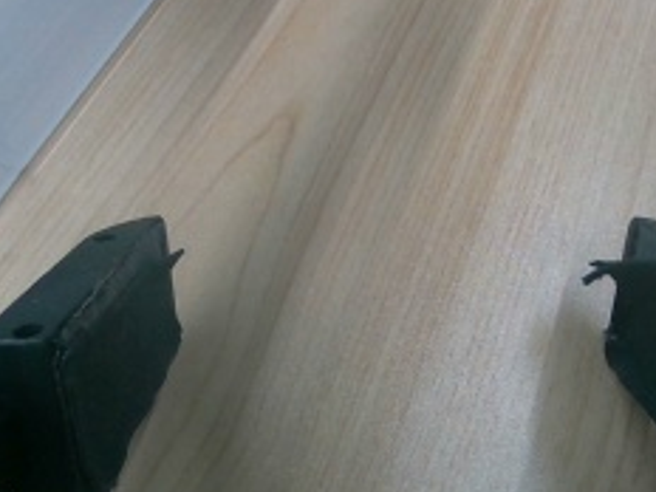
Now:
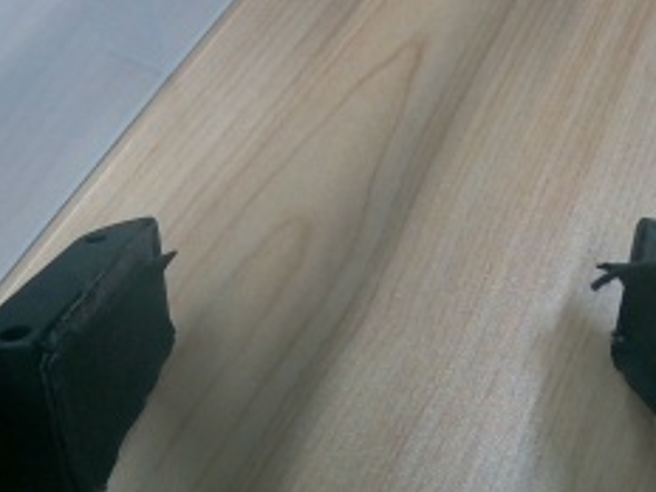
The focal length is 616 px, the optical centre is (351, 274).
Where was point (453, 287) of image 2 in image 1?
[328, 390]
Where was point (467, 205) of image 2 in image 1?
[343, 294]
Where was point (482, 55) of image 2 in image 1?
[359, 122]
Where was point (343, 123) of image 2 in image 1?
[210, 210]
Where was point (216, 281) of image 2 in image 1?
hidden
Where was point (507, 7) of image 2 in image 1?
[386, 66]
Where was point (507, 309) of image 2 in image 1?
[385, 411]
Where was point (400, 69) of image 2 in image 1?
[271, 144]
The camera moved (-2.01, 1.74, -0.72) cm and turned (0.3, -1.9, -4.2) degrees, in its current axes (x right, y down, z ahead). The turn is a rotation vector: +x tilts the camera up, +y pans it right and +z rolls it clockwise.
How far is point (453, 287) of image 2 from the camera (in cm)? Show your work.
In image 1: (328, 390)
Lens distortion: small
With the camera's turn undone = (328, 390) rotated by (-0.3, 1.9, 4.2) degrees = (340, 392)
Disparity in x = 340 − 453 = -113 px
Pixels from centre = 340 − 351 = -11 px
Depth = (focal length × move right − pixels from centre × move ahead) / disparity = (616 × (-2.01) − (-11) × (-0.72)) / (-113) = (-1238.16 − 7.92) / (-113) = -1246.08 / (-113) = 11.0 cm
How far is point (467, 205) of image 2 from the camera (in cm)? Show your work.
In image 1: (343, 294)
Lens distortion: small
With the camera's turn undone = (343, 294) rotated by (-0.3, 1.9, 4.2) degrees = (362, 297)
Disparity in x = 362 − 467 = -105 px
Pixels from centre = 362 − 351 = 11 px
Depth = (focal length × move right − pixels from centre × move ahead) / disparity = (616 × (-2.01) − 11 × (-0.72)) / (-105) = (-1238.16 − (-7.92)) / (-105) = -1230.24 / (-105) = 11.7 cm
